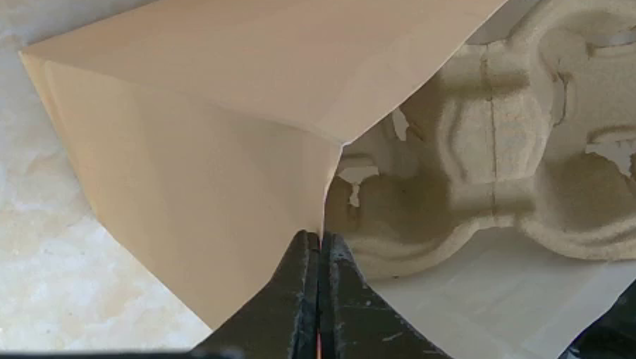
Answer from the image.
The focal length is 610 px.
Of pixel (279, 158) and pixel (66, 223), the more distant from the viewpoint is pixel (66, 223).
From the viewpoint of this photo, pixel (23, 162) is 35 centimeters away.
Of pixel (254, 316) and pixel (85, 6), the more distant from the viewpoint is pixel (85, 6).
The depth of pixel (64, 151) is 36 centimeters.
The camera depth at pixel (284, 341) is 8 centimeters.
The distance from pixel (284, 341) to pixel (23, 162) is 31 centimeters.
The segment joining pixel (85, 6) and pixel (279, 158) has a length of 26 centimeters.
